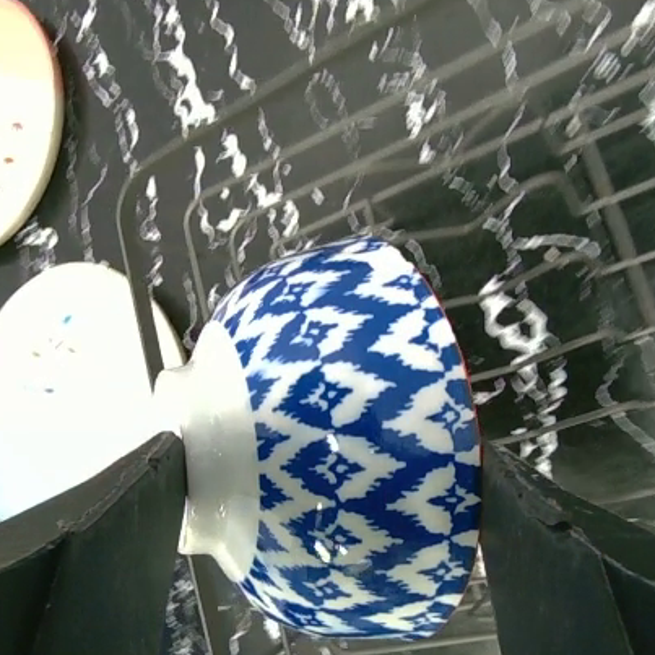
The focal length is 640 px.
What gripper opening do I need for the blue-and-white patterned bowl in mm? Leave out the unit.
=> 65
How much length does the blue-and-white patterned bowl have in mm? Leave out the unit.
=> 92
